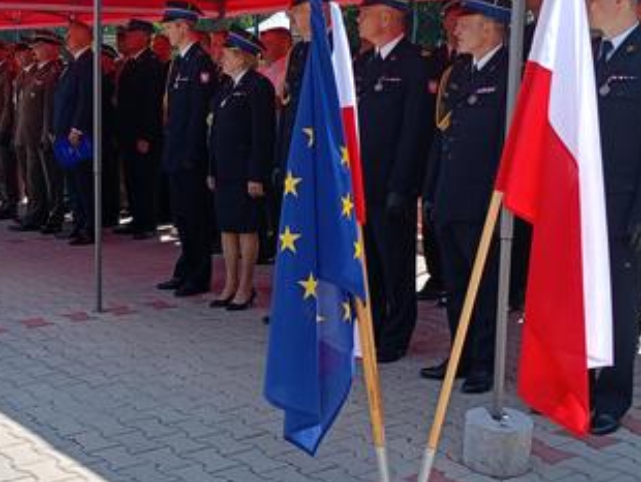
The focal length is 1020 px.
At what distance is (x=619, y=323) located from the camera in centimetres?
483

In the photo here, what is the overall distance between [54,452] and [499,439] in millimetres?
1912

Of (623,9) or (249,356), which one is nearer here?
(623,9)

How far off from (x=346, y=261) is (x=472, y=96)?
2093 mm

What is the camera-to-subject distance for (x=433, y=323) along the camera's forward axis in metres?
7.05

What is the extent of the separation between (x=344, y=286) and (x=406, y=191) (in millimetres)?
2541

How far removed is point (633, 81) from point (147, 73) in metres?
5.48

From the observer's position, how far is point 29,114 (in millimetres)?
9899

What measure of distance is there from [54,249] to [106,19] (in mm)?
5708

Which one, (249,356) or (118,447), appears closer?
(118,447)

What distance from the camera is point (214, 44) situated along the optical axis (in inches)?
349

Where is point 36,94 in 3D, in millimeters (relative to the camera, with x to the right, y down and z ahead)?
(-2819, -1464, 9855)

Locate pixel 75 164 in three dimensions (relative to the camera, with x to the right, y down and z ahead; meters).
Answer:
(-2.20, -0.69, 8.97)

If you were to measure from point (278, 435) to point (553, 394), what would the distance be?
159 cm

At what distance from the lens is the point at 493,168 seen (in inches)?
204

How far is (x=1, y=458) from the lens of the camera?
4313 mm

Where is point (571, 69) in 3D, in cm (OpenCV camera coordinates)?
(82, -57, 353)

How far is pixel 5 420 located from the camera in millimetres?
4769

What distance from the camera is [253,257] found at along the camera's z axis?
712 centimetres

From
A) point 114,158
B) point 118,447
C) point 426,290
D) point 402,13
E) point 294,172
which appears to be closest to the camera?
point 294,172

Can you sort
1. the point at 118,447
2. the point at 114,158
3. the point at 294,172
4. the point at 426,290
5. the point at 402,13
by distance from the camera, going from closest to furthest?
the point at 294,172 → the point at 118,447 → the point at 402,13 → the point at 426,290 → the point at 114,158

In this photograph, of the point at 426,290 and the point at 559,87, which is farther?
the point at 426,290

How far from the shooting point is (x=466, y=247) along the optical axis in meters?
5.37
